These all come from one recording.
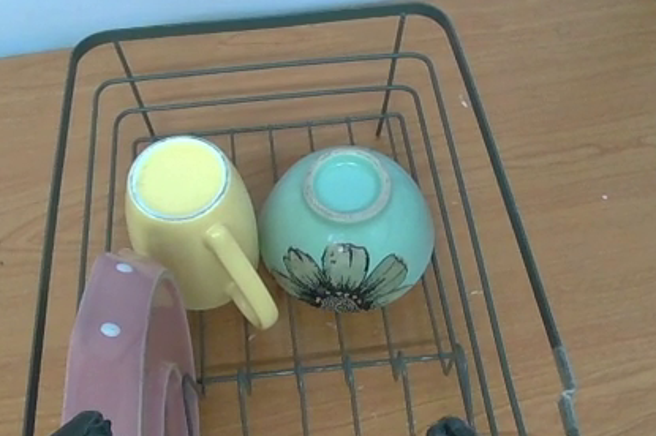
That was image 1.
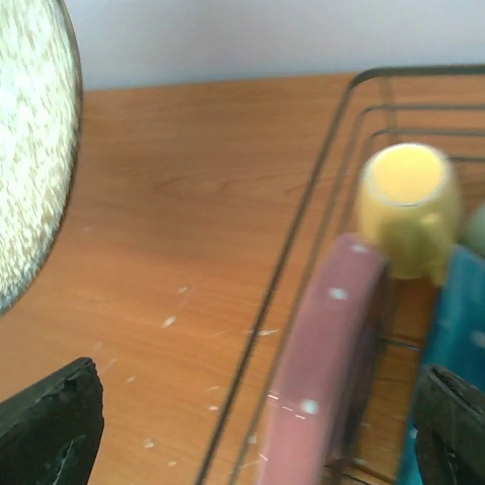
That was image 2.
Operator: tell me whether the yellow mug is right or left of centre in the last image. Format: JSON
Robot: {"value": "right"}
